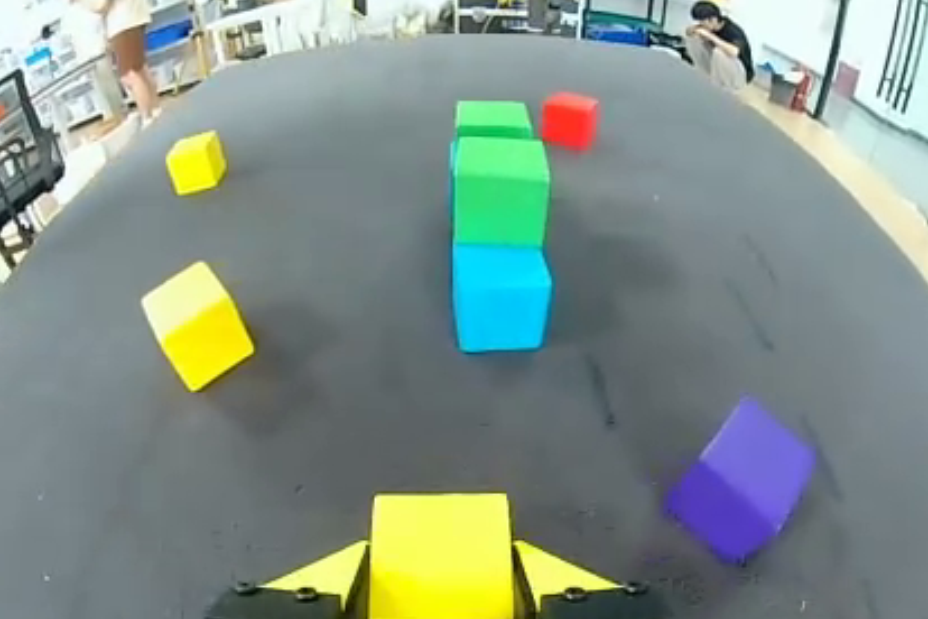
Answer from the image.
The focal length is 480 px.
If a depth image from this camera shows near things brighter, would the red cube near <570, 113> appear brighter than the green cube near <500, 173>? no
A tool is carried from the small matte blue cube near <500, 281> straight over to the purple cube near <736, 499>. Does it head left or right in the picture? right
If you cut out the small matte blue cube near <500, 281> and the purple cube near <736, 499> and pasted them in a row keeping their left-to-right order, which would be leftmost, the small matte blue cube near <500, 281> or the purple cube near <736, 499>? the small matte blue cube
If a plate must go to the right of both the yellow cube near <202, 335> and the green cube near <500, 173> in the image, which one must it go beside, the green cube near <500, 173> or the yellow cube near <202, 335>? the green cube
Is the x-value of the yellow cube near <202, 335> larger than that of the green cube near <500, 173> in the image? no
Sweeping your gaze down the frame from its upper edge, which would you notice first, the purple cube near <736, 499> or the red cube near <570, 113>? the red cube
